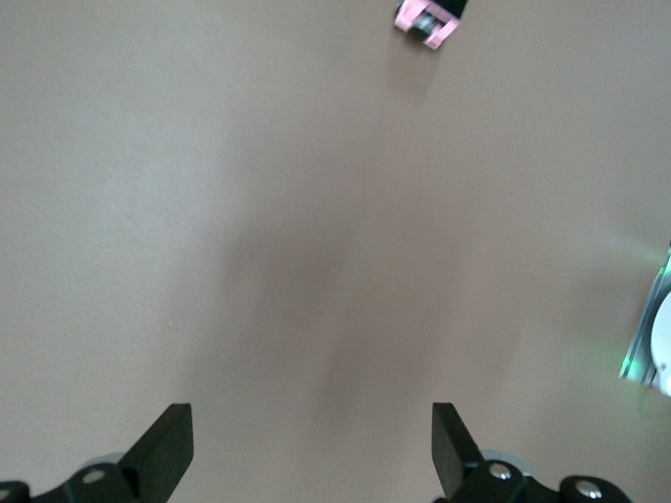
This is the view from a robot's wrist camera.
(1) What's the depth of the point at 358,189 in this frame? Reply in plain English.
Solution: 39.5 cm, roughly.
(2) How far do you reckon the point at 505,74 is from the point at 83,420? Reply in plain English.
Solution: I get 52.5 cm.
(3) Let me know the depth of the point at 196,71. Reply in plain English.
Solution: It's about 34.1 cm away.
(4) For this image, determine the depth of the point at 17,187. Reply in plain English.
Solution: Roughly 31.2 cm.
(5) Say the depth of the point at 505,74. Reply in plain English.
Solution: Estimated at 43.0 cm.
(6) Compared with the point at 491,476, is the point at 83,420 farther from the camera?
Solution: yes
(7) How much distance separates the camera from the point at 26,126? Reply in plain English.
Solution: Roughly 31.0 cm from the viewpoint.
